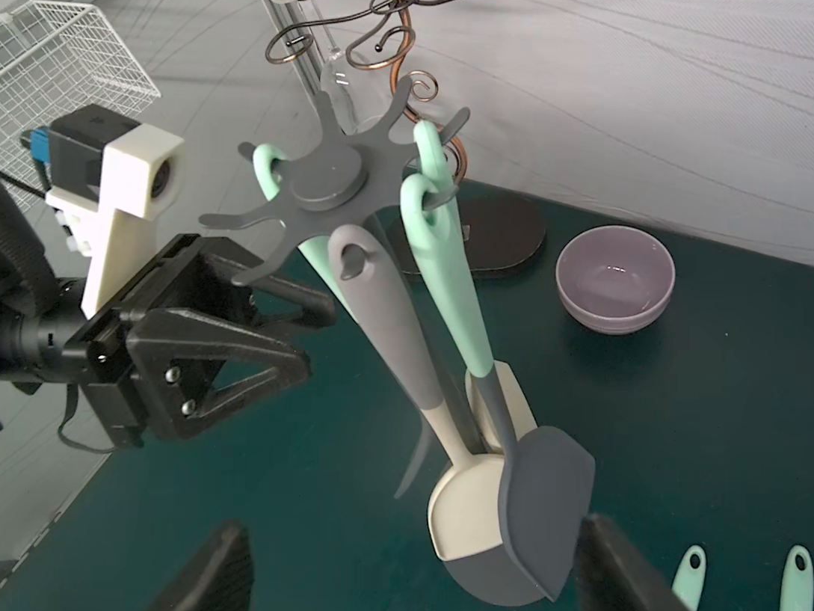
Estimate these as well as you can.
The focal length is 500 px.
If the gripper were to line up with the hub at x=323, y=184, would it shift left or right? Pretty sure it's left.
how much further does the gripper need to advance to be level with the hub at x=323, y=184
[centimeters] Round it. Around 14 cm forward.
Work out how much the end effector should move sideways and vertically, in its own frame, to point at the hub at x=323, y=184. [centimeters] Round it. Move the gripper 4 cm left and 2 cm up.
